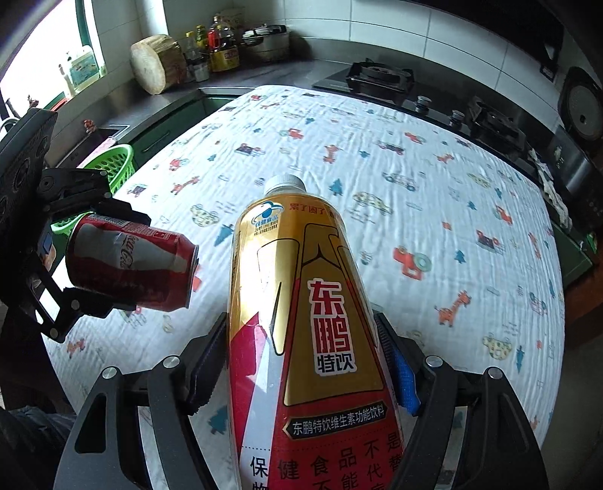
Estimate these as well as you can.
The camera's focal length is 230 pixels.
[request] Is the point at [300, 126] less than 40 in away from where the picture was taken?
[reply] yep
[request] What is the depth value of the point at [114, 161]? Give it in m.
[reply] 0.419 m
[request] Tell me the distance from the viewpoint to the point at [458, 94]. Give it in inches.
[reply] 23.7 in
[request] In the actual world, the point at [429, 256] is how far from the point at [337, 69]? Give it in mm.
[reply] 847 mm
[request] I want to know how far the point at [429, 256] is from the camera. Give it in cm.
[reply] 22.8 cm
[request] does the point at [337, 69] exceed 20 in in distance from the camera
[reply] yep
